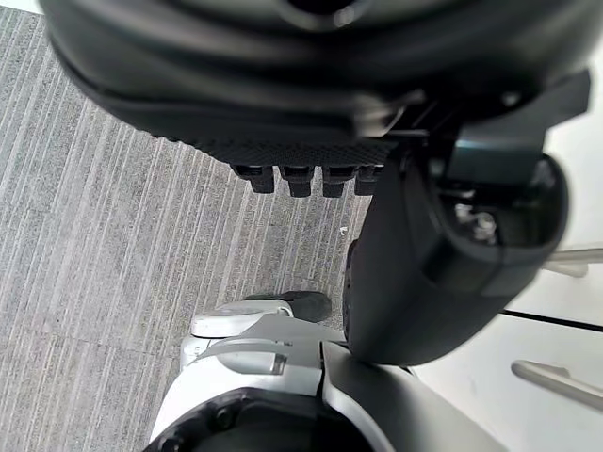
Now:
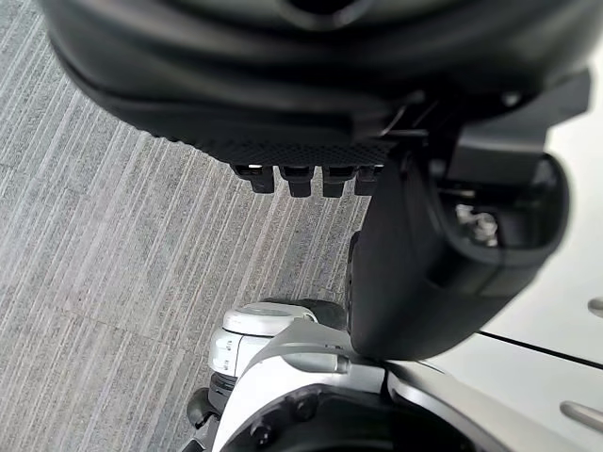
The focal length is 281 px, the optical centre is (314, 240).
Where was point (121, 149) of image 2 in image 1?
[79, 161]
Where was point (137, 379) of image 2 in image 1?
[126, 392]
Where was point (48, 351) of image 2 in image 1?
[33, 376]
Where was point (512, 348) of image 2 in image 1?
hidden
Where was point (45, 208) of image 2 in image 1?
[10, 232]
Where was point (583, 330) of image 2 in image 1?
[535, 283]
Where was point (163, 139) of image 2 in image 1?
[122, 147]
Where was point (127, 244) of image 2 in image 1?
[98, 258]
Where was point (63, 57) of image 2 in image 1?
on the gripper
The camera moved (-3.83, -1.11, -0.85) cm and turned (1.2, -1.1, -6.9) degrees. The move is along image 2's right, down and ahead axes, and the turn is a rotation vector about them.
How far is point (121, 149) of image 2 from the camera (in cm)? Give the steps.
Match in image 1: (79, 161)
Lens distortion: small
Without the rotation = (79, 161) rotated by (-1.2, 1.1, 6.9) degrees = (100, 142)
Parallax in x = 100 - 121 = -21 px
Pixels from centre = 100 - 314 = -214 px
Depth = (focal length * move right - pixels from centre * move ahead) / parallax = (281 * (-3.83) - (-214) * (-0.85)) / (-21) = (-1076.23 - 181.9) / (-21) = -1258.13 / (-21) = 59.9 cm
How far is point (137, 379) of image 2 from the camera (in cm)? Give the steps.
Match in image 1: (126, 392)
Lens distortion: small
Without the rotation = (126, 392) rotated by (-1.2, 1.1, 6.9) degrees = (115, 374)
Parallax in x = 115 - 137 = -22 px
Pixels from centre = 115 - 314 = -199 px
Depth = (focal length * move right - pixels from centre * move ahead) / parallax = (281 * (-3.83) - (-199) * (-0.85)) / (-22) = (-1076.23 - 169.15) / (-22) = -1245.38 / (-22) = 56.6 cm
